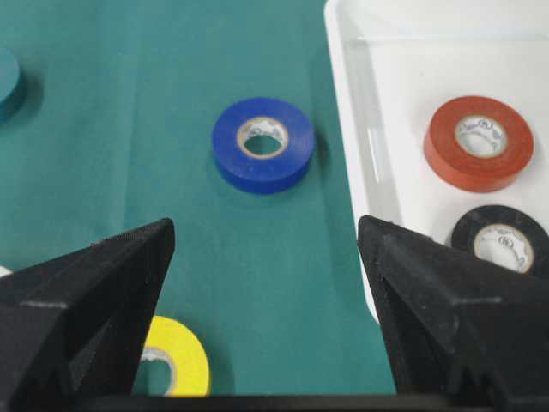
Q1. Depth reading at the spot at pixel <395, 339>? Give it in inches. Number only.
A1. 5.0

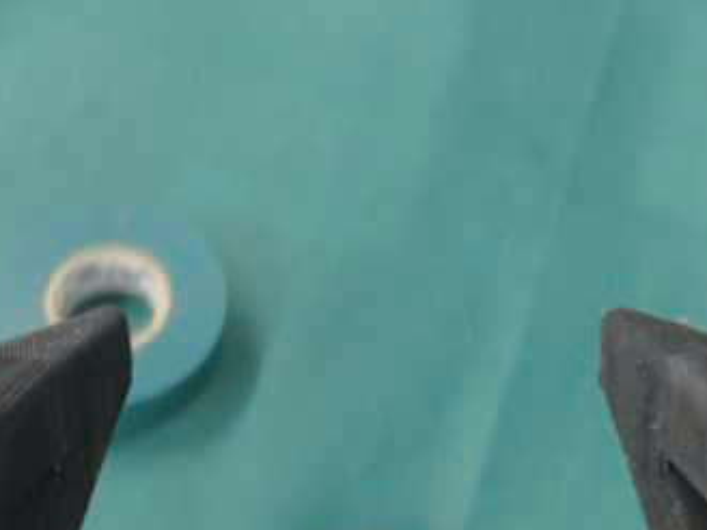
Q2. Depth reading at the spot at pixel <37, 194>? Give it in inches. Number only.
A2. 17.9

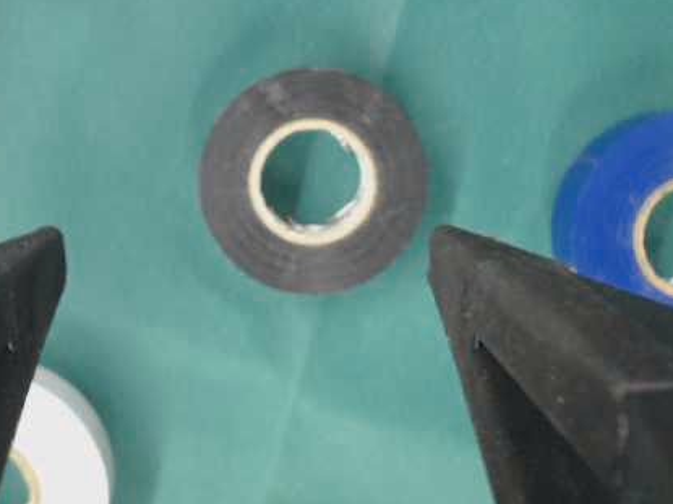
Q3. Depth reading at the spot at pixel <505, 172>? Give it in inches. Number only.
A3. 12.6

